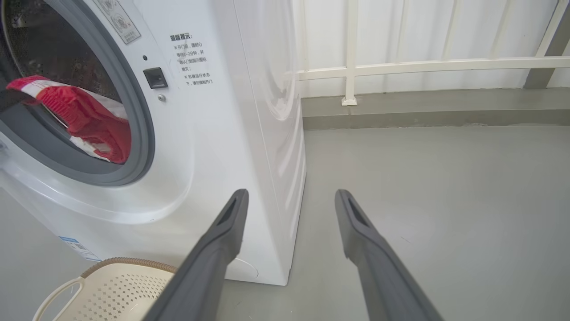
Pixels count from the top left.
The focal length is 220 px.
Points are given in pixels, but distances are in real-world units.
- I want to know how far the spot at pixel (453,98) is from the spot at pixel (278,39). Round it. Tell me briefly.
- Just about 41 in.
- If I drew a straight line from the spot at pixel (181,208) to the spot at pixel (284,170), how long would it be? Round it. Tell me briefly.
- Straight line: 8 in.
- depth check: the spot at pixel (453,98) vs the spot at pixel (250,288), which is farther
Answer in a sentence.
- I'd go with the spot at pixel (453,98).
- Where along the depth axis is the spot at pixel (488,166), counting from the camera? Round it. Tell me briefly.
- Approximately 29 in.
